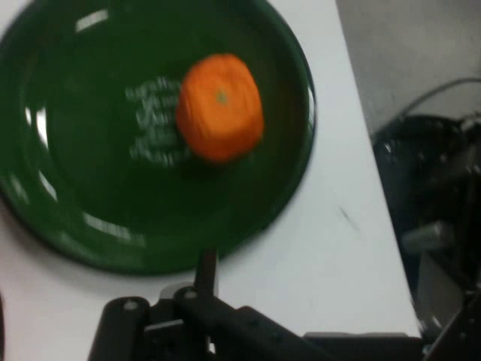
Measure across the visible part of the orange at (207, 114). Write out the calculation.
Physical size: about 6.3 cm
Edge pixels: (178, 129), (258, 89)
Apparent size = sqrt((258 - 178)^2 + (129 - 89)^2) = 89 px
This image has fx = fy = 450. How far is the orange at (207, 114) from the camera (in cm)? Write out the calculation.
Depth = focal length * physical size / apparent size = 450 * 6.3 / 89 = 31.9 cm
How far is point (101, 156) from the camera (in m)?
0.321
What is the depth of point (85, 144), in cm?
32.0
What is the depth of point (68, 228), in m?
0.295
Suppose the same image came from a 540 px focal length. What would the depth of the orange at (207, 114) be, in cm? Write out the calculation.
Depth = focal length * physical size / apparent size = 540 * 6.3 / 89 = 38.2 cm
